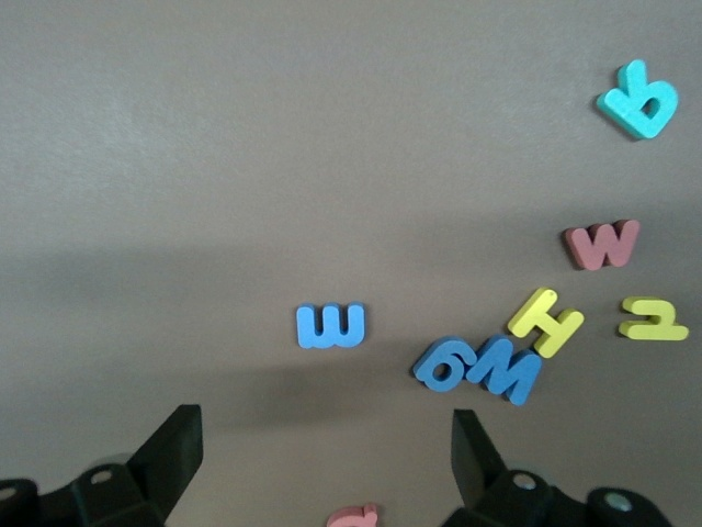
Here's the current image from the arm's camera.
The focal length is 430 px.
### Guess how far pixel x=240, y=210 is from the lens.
227 mm

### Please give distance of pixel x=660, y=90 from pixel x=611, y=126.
26 mm

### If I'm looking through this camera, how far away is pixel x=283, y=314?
238 mm

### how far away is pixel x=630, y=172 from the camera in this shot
225 mm

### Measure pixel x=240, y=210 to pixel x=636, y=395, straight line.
252 mm

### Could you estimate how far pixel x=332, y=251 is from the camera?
232 mm

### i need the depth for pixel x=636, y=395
249 mm

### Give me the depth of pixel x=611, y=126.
220 mm

